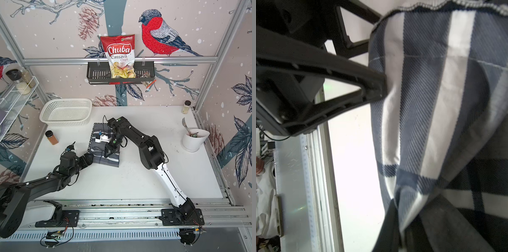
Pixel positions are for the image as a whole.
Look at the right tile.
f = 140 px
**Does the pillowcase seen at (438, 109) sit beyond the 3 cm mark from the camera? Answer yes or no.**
Yes.

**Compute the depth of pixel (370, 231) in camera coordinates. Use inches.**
8.0 in.

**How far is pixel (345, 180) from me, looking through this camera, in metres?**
0.253 m.

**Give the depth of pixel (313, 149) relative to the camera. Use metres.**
0.353 m.

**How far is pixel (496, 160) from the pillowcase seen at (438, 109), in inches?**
2.4 in.

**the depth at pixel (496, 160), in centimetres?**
8.6 cm.

